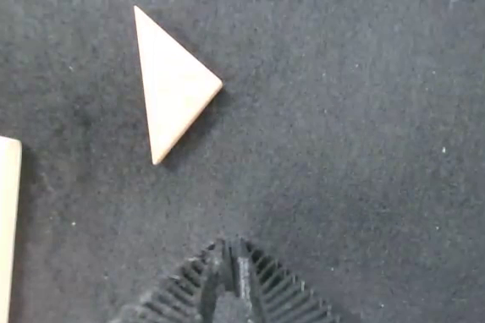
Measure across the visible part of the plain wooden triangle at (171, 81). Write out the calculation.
Real size ≈ 2.3 cm
Endpoints: (143, 85), (216, 76)
Size in pixels = √((216 − 143)² + (85 − 76)²) = 74 px
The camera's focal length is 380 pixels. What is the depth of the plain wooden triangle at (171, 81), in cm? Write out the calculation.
Depth = focal length × real size / size in pixels = 380 × 2.3 / 74 = 11.8 cm
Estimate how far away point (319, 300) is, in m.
0.096
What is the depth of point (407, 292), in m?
0.142
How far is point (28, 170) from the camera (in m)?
0.131
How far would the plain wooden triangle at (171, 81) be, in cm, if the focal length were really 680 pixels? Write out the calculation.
Depth = focal length × real size / size in pixels = 680 × 2.3 / 74 = 21.1 cm
